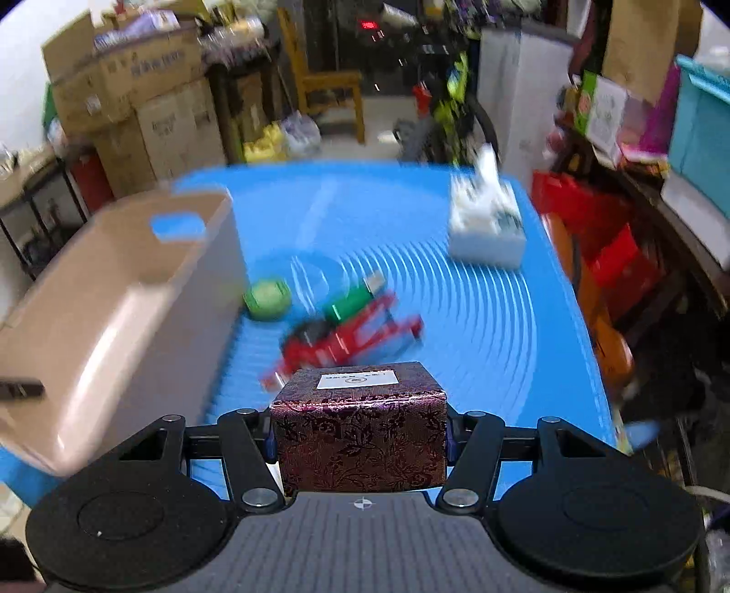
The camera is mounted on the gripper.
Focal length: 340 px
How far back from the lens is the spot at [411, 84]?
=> 256.9 cm
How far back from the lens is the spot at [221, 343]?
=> 30.5 cm
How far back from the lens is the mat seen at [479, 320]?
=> 33.4 cm
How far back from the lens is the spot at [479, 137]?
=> 134.0 cm
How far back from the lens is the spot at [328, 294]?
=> 36.7 cm
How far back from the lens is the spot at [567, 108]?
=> 88.5 cm
